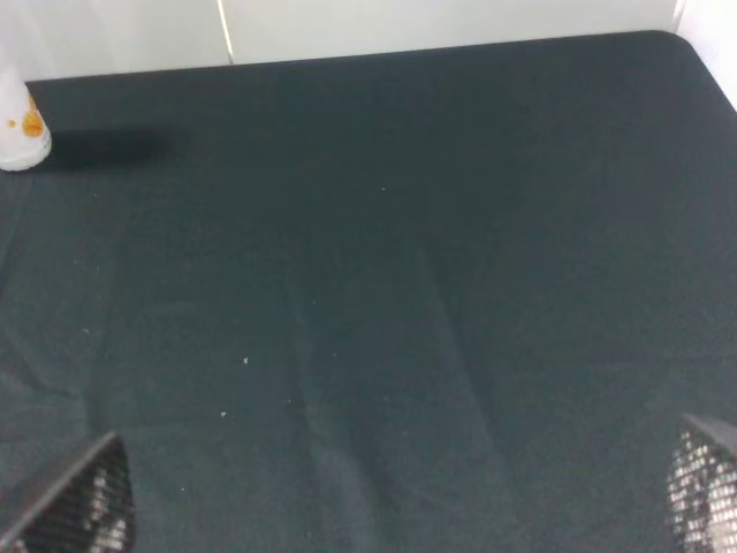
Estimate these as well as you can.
How far away does the spot at (203,135) sit from the point where this was shot, in m? Digits only.
0.551
For this image, determine the depth of the spot at (507,146). Measure in m. Digits only.
0.537
How far is the spot at (28,289) from where the picture was taken, in m? Digits only.
0.450
